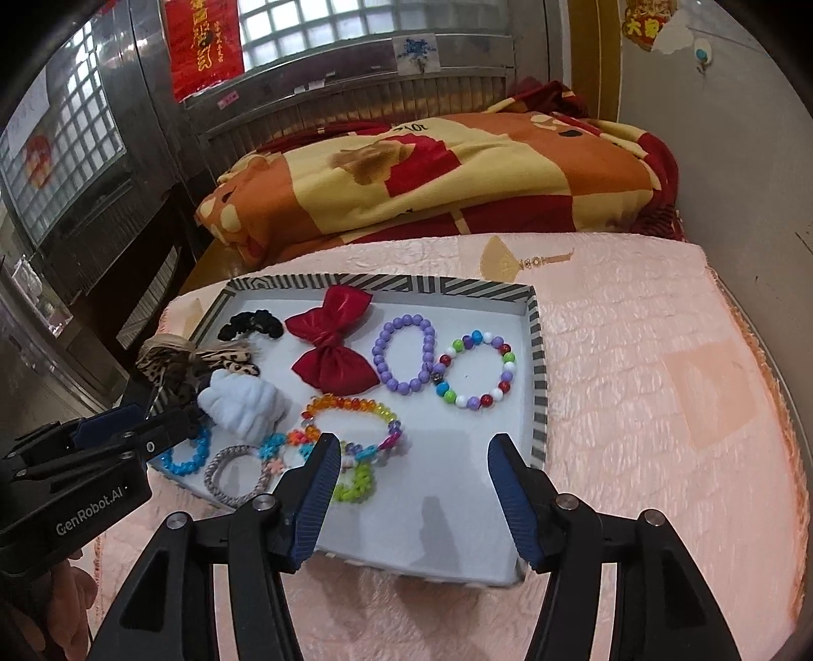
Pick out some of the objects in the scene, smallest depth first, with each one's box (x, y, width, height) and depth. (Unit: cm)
- white shallow box: [192, 274, 355, 312]; 18.7 cm
- multicolored bead bracelet: [300, 395, 102, 107]; 20.3 cm
- multicolored bead bracelet: [204, 434, 83, 75]; 21.5 cm
- gray braided hair tie: [204, 444, 68, 65]; 22.0 cm
- multicolored bead bracelet: [158, 426, 53, 50]; 22.7 cm
- leopard print bow: [136, 334, 124, 71]; 23.1 cm
- multicolored bead bracelet: [432, 330, 84, 81]; 23.3 cm
- red bow: [285, 285, 94, 111]; 24.4 cm
- multicolored bead bracelet: [372, 314, 63, 81]; 26.0 cm
- orange yellow blanket: [197, 83, 480, 184]; 26.5 cm
- black scrunchie: [217, 310, 67, 31]; 28.3 cm

